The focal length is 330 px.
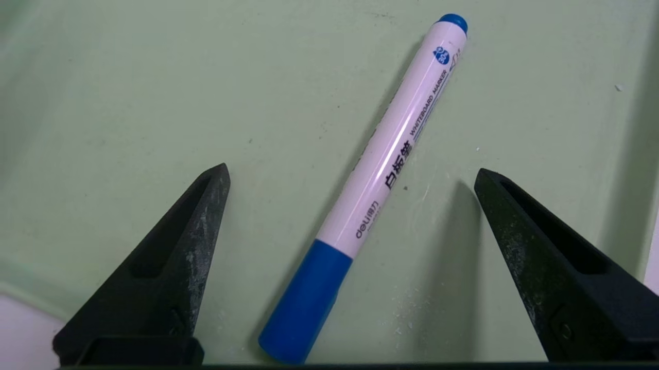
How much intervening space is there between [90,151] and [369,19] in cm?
13.0

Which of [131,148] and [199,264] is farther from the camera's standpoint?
[131,148]

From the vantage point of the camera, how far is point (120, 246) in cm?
12.3

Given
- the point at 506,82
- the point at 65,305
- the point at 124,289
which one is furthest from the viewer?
the point at 506,82

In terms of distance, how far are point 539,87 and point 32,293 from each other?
21.7 centimetres

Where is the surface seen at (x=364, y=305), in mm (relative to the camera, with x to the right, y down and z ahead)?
(13, 43, 121)

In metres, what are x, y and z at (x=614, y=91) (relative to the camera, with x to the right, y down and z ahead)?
(0.126, -0.042, 0.144)

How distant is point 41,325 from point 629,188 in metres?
0.229

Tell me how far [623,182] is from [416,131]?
0.089 metres

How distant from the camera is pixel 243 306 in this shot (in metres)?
0.120

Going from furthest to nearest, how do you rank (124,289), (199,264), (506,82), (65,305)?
1. (506,82)
2. (65,305)
3. (199,264)
4. (124,289)

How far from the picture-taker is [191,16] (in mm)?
146

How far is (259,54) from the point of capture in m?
0.143

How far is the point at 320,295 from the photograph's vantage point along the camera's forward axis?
10.6 cm

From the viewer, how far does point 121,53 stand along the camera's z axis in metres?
0.141

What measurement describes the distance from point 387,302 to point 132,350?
0.086 m

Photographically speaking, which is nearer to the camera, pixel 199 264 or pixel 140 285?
pixel 140 285

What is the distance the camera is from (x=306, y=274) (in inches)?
4.26

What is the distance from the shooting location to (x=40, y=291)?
0.393ft

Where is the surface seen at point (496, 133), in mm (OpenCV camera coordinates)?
(70, -23, 138)

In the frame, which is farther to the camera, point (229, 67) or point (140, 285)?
point (229, 67)

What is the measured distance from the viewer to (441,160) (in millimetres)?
135

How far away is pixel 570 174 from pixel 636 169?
26 mm
